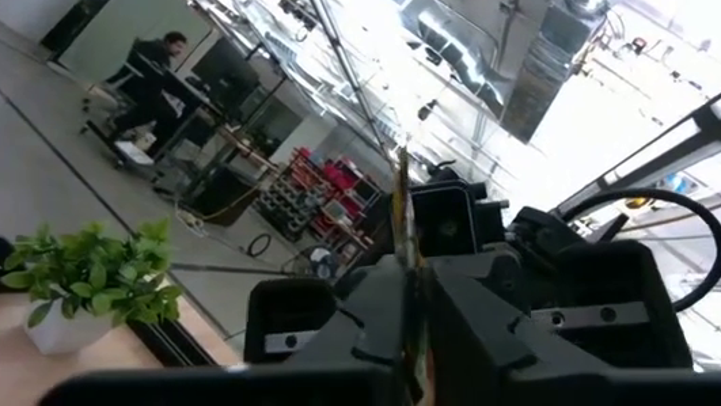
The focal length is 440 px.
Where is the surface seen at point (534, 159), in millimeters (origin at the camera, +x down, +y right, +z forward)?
(-435, 1741, 4307)

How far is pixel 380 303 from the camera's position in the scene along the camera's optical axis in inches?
3.15

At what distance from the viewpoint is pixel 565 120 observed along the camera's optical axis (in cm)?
369.4

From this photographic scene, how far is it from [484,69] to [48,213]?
11.428ft

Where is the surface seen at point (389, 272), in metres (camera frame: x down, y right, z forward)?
(0.015, 0.006, 0.096)

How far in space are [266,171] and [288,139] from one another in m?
0.425

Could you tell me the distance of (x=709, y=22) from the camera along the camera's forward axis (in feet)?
7.643

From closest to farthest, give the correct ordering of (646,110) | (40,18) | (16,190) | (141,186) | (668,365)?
(668,365)
(16,190)
(646,110)
(141,186)
(40,18)

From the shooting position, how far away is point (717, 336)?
3549 mm

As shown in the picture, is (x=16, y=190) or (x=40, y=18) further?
(x=40, y=18)

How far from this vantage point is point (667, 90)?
2.868 metres

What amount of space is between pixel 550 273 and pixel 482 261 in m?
0.037

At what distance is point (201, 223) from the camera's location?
14.266 ft

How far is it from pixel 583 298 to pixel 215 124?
4.738 m

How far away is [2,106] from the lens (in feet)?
11.073

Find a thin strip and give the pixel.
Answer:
[406, 246]

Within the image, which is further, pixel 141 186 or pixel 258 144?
pixel 258 144

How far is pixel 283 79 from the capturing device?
15.757 ft
